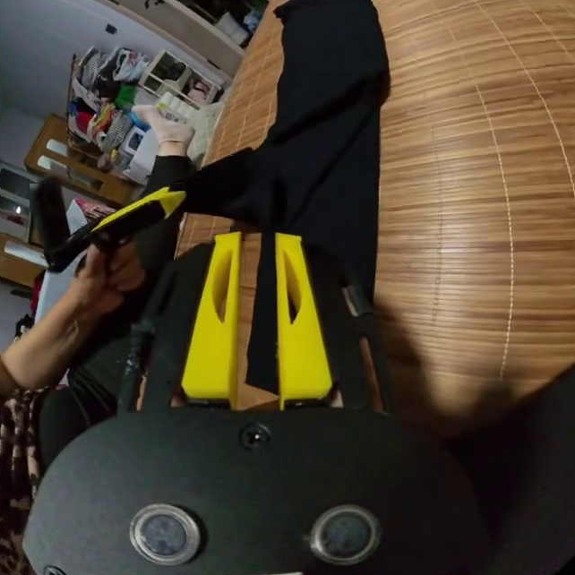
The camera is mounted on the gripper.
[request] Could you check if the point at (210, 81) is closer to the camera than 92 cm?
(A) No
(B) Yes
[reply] A
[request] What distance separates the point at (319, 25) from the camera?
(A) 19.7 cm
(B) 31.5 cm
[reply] B
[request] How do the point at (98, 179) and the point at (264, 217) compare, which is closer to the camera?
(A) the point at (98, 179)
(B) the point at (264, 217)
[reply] B
